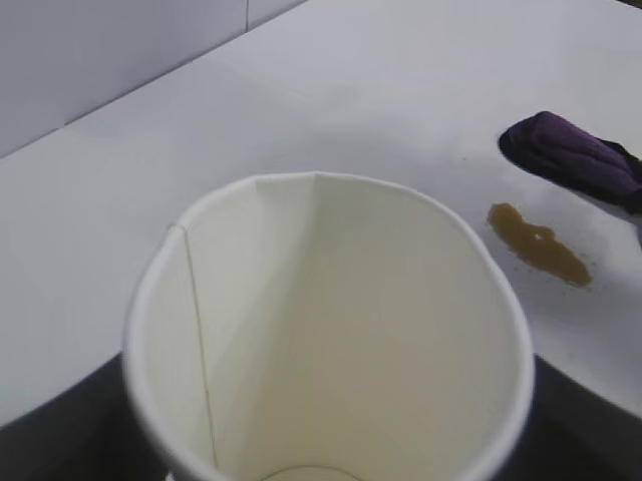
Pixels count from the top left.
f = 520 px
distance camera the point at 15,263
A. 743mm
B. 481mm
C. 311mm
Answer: C. 311mm
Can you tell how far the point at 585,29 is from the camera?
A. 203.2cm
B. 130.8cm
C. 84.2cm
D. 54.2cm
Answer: D. 54.2cm
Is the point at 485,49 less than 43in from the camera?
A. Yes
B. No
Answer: A. Yes
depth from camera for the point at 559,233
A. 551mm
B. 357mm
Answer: B. 357mm
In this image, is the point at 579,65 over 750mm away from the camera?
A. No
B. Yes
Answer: A. No
